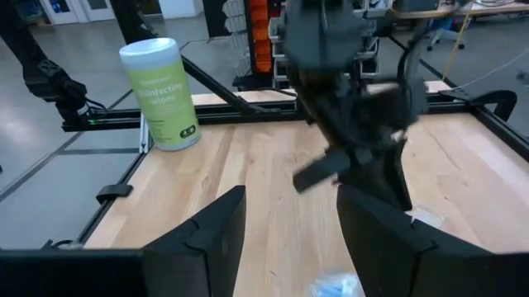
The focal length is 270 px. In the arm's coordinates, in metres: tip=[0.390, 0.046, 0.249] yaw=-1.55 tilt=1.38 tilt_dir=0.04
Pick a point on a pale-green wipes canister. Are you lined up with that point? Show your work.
Pale-green wipes canister: at (151, 58)
Going straight down, the gripper lands: below the image
Offset right in the image ≈ -0.213 m
Offset up in the image ≈ 0.395 m
Image right, in the arm's axes = (cos(yaw), sin(yaw)) = (cos(-1.55), sin(-1.55)) = (0.021, -1.000)
Image up, in the arm's axes = (-sin(yaw), cos(yaw)) = (1.000, 0.021)
Move = offset right × image right + offset up × image up = -0.213 × (0.021, -1.000) + 0.395 × (1.000, 0.021) = (0.391, 0.221) m
Goal = tip + move = (0.390, 0.046) + (0.391, 0.221) = (0.781, 0.267) m
Length of the move = √(0.391² + 0.221²) = 0.449 m
Lined up (within 0.02 m)? 0.449 ≥ 0.02, so no
